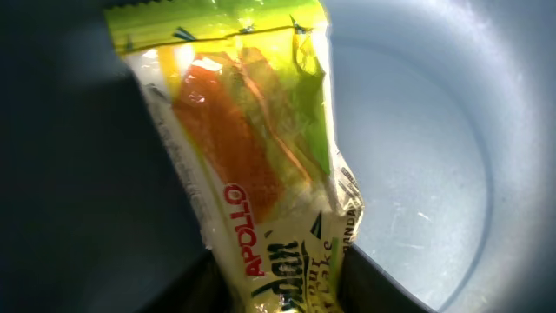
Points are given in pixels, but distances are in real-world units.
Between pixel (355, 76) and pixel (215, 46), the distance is 0.050 m.
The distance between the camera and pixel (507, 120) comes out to 0.098 m.
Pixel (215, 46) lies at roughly 0.064 m from the camera.
